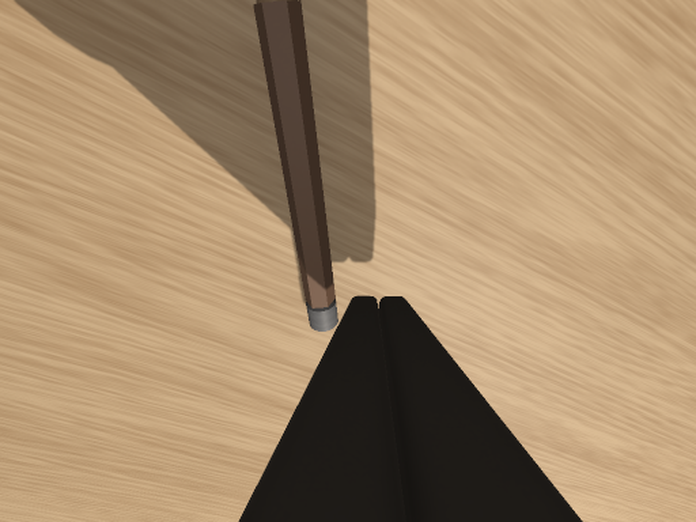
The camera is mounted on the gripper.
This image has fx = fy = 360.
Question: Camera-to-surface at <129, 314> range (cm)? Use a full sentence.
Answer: In camera coordinates, the surface at <129, 314> has a depth of 11.5 cm.

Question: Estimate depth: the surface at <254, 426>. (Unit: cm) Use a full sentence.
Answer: Judging by eye, the surface at <254, 426> is 15.0 cm from the camera.

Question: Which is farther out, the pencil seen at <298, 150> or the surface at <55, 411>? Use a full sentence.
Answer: For the pencil seen at <298, 150> versus the surface at <55, 411>, the deeper object is the surface at <55, 411>.

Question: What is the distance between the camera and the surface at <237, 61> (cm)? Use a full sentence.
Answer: The surface at <237, 61> appears at a camera distance of 7.7 cm.

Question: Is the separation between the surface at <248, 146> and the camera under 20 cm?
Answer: Yes

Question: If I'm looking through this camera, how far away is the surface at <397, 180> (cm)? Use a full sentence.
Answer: The distance between the lens and the surface at <397, 180> is 9.3 cm.

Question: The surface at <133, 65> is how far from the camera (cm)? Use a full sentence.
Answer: In this image, the depth of the surface at <133, 65> is roughly 7.7 cm.

